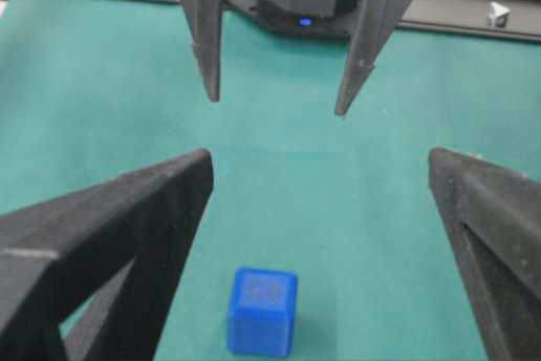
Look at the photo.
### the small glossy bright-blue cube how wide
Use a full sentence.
The physical width of the small glossy bright-blue cube comes out to 0.036 meters.

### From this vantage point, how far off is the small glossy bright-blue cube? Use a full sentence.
From the lens, the small glossy bright-blue cube is about 0.375 meters away.

